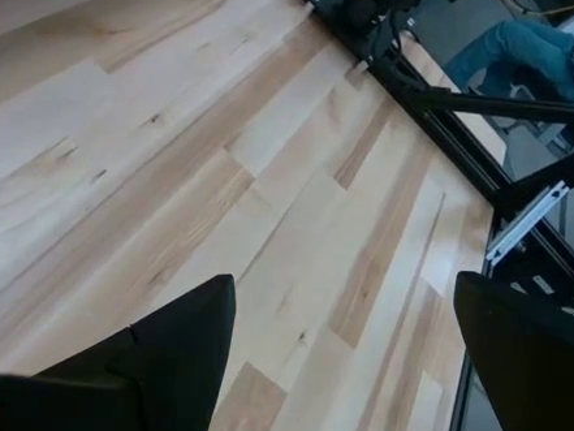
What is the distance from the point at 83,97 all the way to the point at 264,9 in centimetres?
27.8

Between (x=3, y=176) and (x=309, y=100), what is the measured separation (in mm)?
330

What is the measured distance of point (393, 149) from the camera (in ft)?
1.876

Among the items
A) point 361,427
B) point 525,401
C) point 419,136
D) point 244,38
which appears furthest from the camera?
point 419,136

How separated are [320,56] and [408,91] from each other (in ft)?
0.482

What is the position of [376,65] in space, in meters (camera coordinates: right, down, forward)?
(0.130, -0.216, 0.604)

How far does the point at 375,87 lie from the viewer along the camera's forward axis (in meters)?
0.605

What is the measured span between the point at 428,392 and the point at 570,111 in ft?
1.319

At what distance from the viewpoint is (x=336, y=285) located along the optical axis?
423 mm

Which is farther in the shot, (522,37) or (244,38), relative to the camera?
(522,37)

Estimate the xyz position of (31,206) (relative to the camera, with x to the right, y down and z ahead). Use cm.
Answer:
(-17.6, -0.6, 29.9)

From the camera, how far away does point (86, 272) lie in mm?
301

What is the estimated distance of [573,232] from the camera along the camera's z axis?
9.136ft

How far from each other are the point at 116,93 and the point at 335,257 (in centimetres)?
25.6

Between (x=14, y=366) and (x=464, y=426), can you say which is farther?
(x=464, y=426)

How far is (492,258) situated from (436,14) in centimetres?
274.5

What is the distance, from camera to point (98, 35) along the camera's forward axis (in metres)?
0.382

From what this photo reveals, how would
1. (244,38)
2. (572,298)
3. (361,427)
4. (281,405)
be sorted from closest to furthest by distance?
(281,405)
(361,427)
(244,38)
(572,298)

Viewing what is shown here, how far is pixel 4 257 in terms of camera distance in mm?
278

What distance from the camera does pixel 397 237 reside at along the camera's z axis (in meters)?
0.504

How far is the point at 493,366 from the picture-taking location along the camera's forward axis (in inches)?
3.37

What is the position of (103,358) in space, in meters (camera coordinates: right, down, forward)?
(-0.028, 0.022, 0.064)

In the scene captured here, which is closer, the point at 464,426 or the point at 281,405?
the point at 281,405
